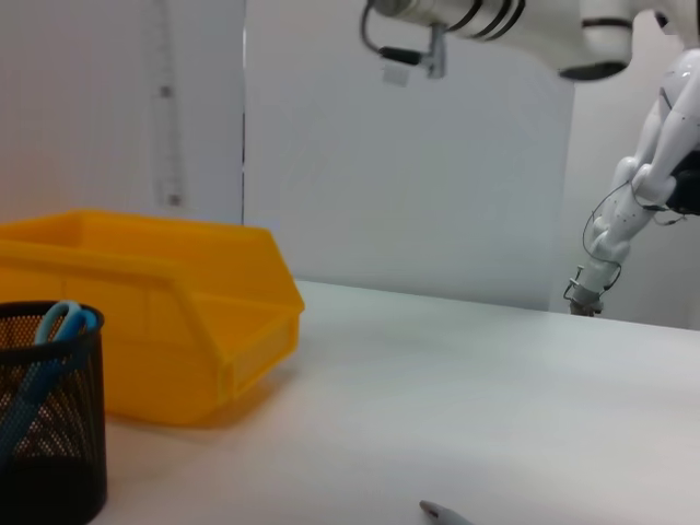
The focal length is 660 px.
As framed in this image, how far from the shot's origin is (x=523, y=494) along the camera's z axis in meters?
0.400

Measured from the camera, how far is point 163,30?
26.60 inches

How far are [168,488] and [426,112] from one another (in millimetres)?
548

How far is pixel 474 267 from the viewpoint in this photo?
0.819 m

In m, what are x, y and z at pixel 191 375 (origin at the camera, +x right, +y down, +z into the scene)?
(-0.098, 0.073, 0.437)

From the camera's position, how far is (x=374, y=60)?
2.612 ft

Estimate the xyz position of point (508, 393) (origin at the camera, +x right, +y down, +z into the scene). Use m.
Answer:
(0.135, 0.105, 0.545)

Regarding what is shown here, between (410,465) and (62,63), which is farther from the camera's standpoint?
(62,63)

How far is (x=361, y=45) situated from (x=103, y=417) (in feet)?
1.887

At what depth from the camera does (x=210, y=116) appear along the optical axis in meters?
0.784

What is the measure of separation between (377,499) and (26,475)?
187 millimetres

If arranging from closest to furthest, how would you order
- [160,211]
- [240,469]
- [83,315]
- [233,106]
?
[83,315] < [240,469] < [160,211] < [233,106]

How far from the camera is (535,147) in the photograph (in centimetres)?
77.0

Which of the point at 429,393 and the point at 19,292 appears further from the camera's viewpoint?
the point at 429,393

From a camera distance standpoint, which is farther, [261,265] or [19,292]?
[261,265]

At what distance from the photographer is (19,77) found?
1.678 feet

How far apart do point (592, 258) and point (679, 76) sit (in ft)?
1.765

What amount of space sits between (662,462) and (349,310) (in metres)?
0.374

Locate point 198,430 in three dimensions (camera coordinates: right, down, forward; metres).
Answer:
(-0.099, 0.114, 0.459)

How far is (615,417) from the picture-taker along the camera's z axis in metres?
0.510

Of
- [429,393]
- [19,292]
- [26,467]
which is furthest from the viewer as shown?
[429,393]

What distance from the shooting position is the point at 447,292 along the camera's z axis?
0.834m

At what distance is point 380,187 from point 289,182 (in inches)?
4.75
